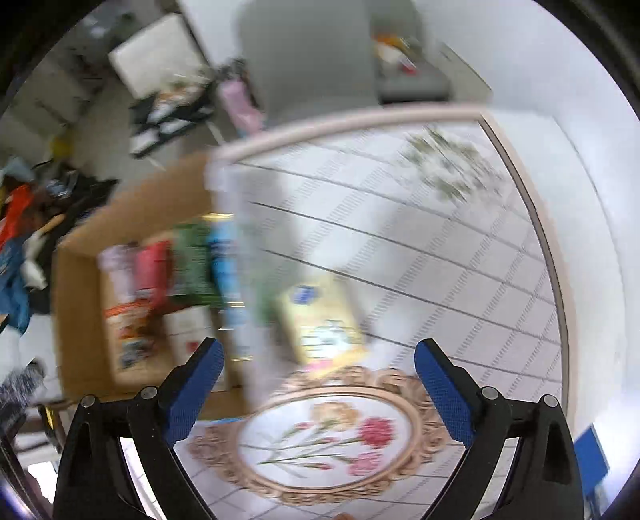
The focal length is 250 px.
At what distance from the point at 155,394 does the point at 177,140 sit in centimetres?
172.1

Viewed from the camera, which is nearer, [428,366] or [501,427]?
[501,427]

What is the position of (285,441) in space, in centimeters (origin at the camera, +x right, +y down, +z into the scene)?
(-3.9, 20.6, 24.7)

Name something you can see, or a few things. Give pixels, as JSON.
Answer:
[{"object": "box", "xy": [76, 320]}]

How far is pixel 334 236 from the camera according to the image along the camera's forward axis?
28.5cm

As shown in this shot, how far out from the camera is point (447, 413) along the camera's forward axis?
7.1 centimetres

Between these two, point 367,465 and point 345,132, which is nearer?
point 367,465

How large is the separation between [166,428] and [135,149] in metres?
1.17

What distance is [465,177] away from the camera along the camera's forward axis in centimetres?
28.3

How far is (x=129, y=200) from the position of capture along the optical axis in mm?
226

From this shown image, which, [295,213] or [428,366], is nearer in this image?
[428,366]

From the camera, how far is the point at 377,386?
0.25m

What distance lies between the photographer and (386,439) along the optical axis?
235mm

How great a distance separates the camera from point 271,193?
11.99 inches

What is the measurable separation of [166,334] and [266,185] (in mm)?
241

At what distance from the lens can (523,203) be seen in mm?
267

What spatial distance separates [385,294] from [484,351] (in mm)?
152

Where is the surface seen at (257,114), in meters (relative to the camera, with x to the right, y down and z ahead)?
(-0.223, -0.589, 0.770)
